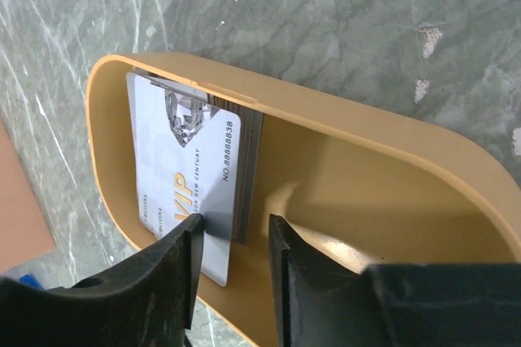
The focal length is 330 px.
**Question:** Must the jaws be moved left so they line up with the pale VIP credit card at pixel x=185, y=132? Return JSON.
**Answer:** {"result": true}

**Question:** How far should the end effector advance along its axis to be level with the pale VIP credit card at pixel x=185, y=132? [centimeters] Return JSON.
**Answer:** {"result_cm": 2.2}

